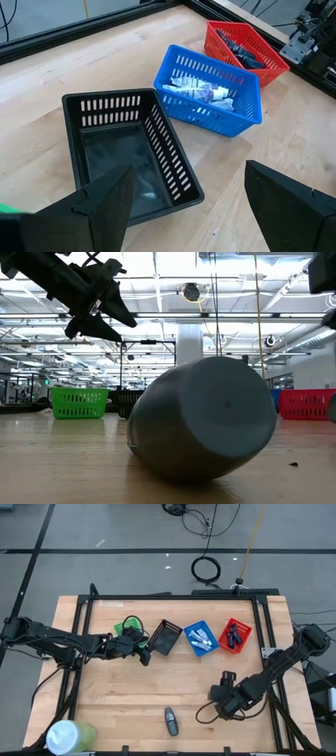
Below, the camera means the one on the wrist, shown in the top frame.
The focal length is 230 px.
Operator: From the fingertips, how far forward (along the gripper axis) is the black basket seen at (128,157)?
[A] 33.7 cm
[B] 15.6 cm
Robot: B
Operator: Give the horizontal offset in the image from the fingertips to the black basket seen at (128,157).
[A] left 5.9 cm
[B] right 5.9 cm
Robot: A
